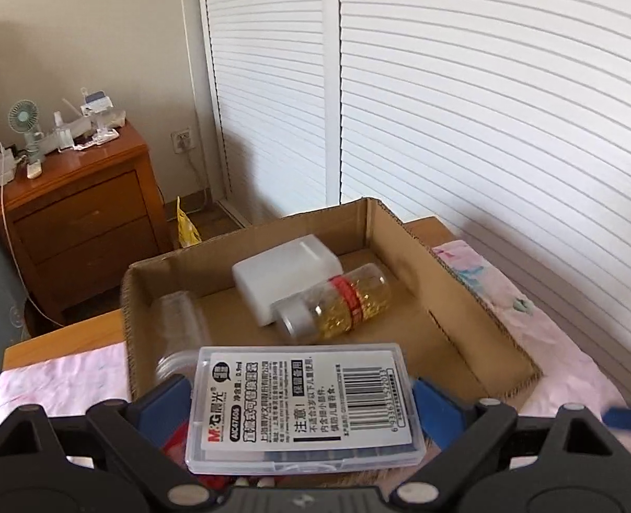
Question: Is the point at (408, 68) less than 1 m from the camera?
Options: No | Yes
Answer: Yes

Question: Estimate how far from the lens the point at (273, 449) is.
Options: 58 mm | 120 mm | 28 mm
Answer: 120 mm

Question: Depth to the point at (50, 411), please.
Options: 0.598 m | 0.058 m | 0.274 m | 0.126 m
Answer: 0.274 m

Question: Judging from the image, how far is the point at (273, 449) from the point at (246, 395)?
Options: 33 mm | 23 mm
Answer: 23 mm

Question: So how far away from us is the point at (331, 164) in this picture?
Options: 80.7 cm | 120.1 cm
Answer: 80.7 cm

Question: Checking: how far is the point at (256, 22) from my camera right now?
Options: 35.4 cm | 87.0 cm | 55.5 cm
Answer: 87.0 cm

